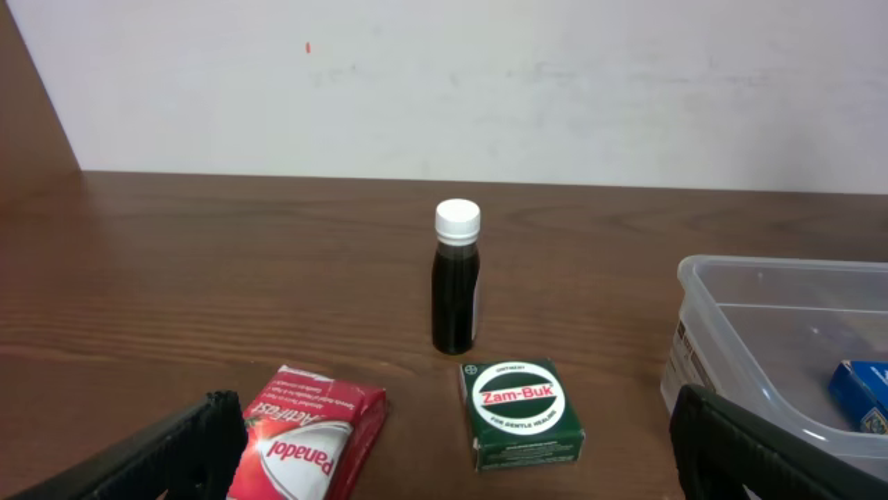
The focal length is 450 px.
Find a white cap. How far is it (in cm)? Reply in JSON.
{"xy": [458, 214], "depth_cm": 29.0}
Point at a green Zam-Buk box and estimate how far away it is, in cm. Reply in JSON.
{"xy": [525, 428], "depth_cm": 25.9}
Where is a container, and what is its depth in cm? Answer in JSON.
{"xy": [781, 317], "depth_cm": 28.6}
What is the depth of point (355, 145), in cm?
60.3
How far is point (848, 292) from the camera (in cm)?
27.0
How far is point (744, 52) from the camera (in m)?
0.511
